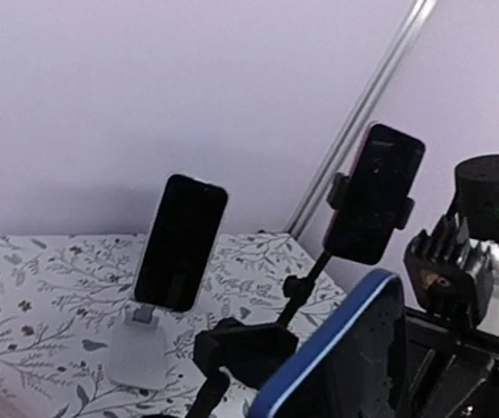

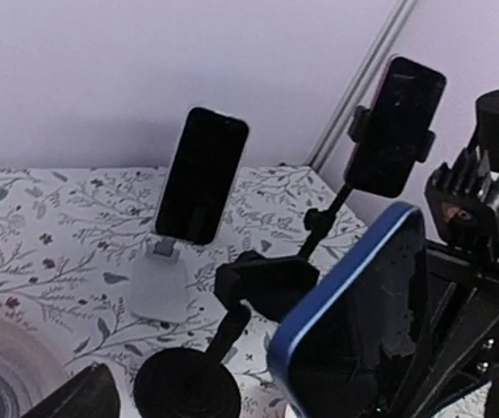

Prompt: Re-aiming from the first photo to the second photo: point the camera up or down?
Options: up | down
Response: down

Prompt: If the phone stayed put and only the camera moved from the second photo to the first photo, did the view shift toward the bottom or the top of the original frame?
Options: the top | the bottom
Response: the top

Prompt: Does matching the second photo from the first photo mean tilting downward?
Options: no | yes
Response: yes

